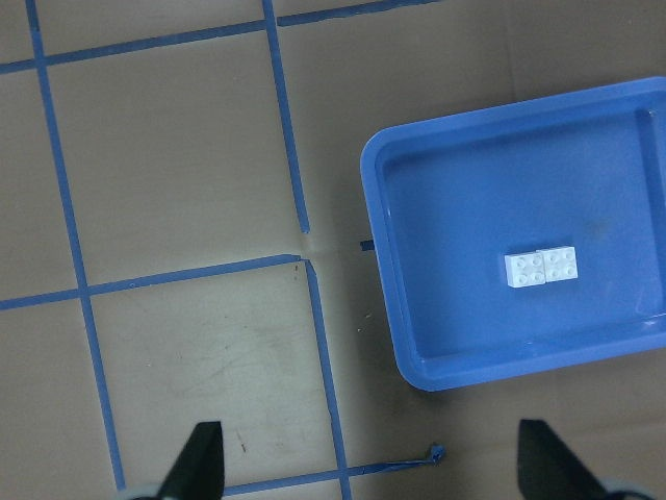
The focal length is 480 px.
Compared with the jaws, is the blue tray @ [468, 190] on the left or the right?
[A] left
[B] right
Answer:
B
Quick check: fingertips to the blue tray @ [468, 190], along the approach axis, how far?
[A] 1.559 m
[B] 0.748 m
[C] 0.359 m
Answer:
C
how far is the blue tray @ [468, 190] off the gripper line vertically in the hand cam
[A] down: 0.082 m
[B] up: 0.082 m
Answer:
B
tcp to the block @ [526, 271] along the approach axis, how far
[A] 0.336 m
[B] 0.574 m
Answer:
A
